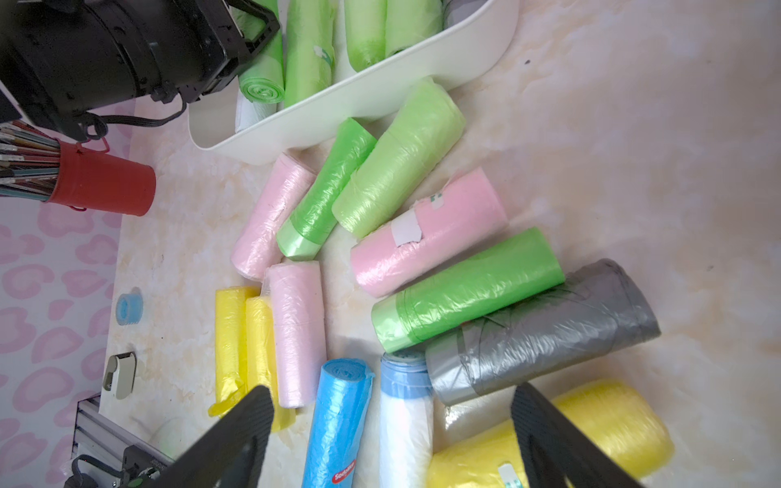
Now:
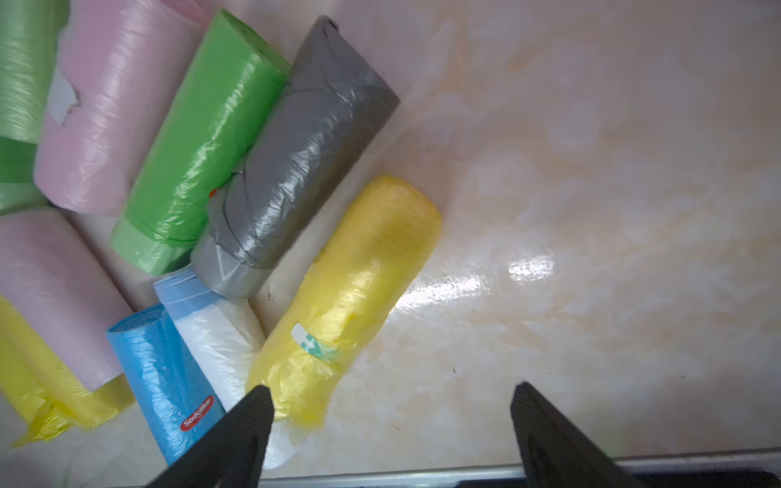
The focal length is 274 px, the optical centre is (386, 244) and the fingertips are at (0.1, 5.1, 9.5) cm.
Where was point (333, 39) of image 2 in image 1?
[627, 285]
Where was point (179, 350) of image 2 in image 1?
[361, 412]
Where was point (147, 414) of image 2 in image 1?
[310, 449]
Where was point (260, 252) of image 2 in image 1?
[487, 383]
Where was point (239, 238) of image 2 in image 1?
[481, 367]
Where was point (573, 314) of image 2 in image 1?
out of view
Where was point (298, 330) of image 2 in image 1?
[507, 470]
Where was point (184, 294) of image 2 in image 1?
[410, 382]
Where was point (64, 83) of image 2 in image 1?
[415, 228]
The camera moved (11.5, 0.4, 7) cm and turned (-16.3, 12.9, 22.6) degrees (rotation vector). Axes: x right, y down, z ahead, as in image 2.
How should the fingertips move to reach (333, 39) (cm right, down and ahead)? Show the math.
Same point in image 1: (627, 285)
Lens distortion: small
With the camera's turn undone = (627, 285) rotated by (16.3, -12.9, -22.6) degrees = (526, 133)
Parallax in x = 526 - 333 = 193 px
Pixels from centre = 526 - 386 = 140 px
Depth = (focal length × move right - pixels from centre × move ahead) / parallax = (274 × 11.5 - 140 × 7) / 193 = (3151 - 980) / 193 = 2171 / 193 = 11.2 cm
Right of the camera ≈ -2.2 cm
Down from the camera ≈ -7.8 cm
Offset = (right, down, depth) - fingertips = (-2.2, -7.8, 11.2) - (0.1, 5.1, 9.5) = (-2.3, -12.9, 1.7) cm
If I closed now, would that point be between the fingertips? no
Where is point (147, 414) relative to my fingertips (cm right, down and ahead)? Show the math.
Same point in image 1: (310, 449)
Lens distortion: small
With the camera's turn undone = (310, 449) rotated by (16.3, -12.9, -22.6) degrees = (323, 377)
Parallax in x = 323 - 147 = 176 px
Pixels from centre = 323 - 386 = -63 px
Depth = (focal length × move right - pixels from centre × move ahead) / parallax = (274 × 11.5 - (-63) × 7) / 176 = (3151 - (-441)) / 176 = 3592 / 176 = 20.4 cm
Right of the camera ≈ -17.9 cm
Down from the camera ≈ 11.8 cm
Offset = (right, down, depth) - fingertips = (-17.9, 11.8, 20.4) - (0.1, 5.1, 9.5) = (-18.0, 6.7, 10.9) cm
If I closed now, would that point be between the fingertips? no
